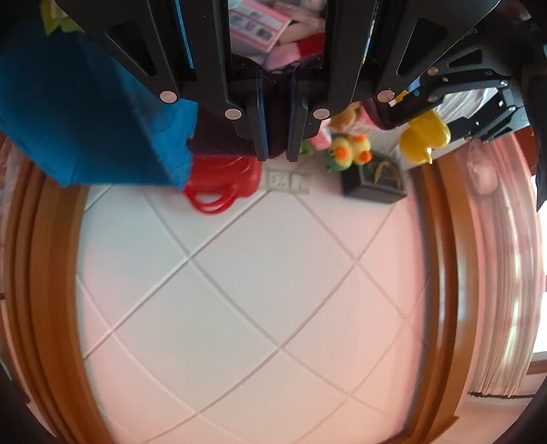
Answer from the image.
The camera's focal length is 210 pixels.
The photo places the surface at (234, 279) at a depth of 64.1 cm.
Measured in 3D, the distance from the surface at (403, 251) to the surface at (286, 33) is 92.7 cm.
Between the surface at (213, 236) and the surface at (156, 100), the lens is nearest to the surface at (156, 100).
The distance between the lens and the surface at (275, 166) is 78.1 cm.
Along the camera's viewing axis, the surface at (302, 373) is 58.1 cm out.
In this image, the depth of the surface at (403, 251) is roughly 82.2 cm.
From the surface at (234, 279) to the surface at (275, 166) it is 43.0 cm.
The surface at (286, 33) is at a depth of 32.3 cm.
